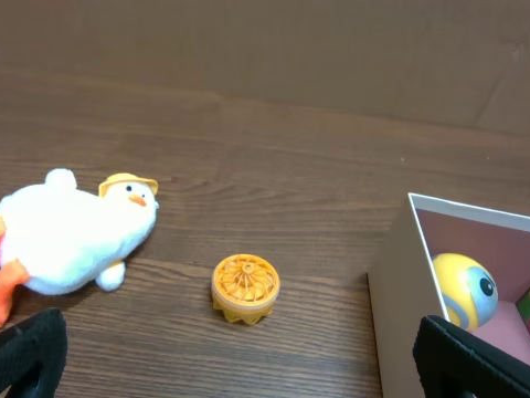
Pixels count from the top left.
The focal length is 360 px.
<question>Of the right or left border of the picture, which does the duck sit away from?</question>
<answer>Right.</answer>
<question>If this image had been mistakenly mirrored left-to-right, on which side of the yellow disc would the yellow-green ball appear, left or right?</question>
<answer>Left.</answer>
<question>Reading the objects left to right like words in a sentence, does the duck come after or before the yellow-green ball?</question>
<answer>Before.</answer>
